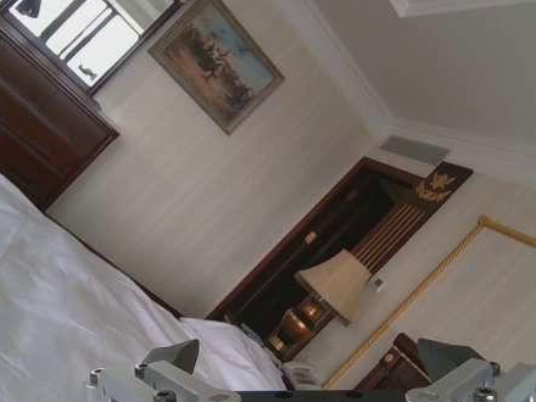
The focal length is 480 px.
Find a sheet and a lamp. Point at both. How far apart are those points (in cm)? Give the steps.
Sheet: pixel (6, 311), depth ~ 89.5 cm
Lamp: pixel (336, 280), depth ~ 270.4 cm
Offset across the image ~ 82.3 cm
Depth offset = 270.4 - 89.5 = 180.9 cm
Total distance = sqrt(offset across the image**2 + depth offset**2) = sqrt(82.3**2 + 180.9**2) = 198.7 cm
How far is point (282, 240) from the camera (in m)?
4.041
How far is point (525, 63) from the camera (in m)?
2.277
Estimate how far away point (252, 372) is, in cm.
159.4
